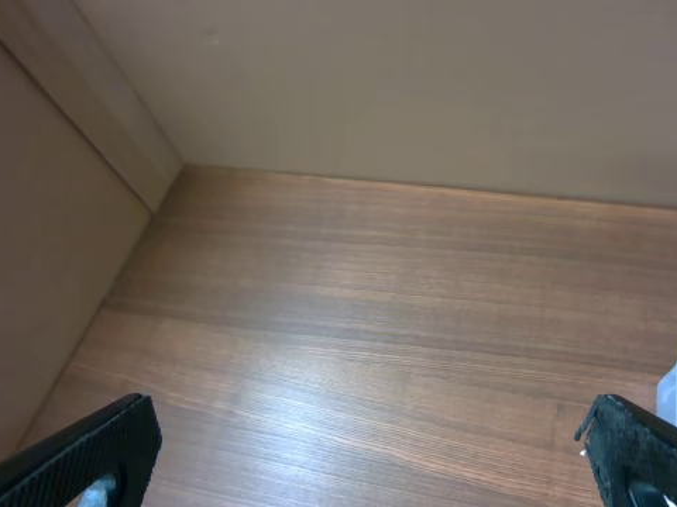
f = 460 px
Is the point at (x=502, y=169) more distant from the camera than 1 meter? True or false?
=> False
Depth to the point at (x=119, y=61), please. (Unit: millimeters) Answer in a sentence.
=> The depth of the point at (x=119, y=61) is 652 millimeters.
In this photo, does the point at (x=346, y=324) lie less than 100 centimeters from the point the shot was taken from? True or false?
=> True
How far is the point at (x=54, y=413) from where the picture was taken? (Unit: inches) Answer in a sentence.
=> The distance between the lens and the point at (x=54, y=413) is 24.9 inches.
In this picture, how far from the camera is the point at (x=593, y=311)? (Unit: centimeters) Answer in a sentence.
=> The point at (x=593, y=311) is at a depth of 51.8 centimeters.
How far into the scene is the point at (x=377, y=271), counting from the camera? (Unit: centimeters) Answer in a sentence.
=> The point at (x=377, y=271) has a depth from the camera of 62.5 centimeters.
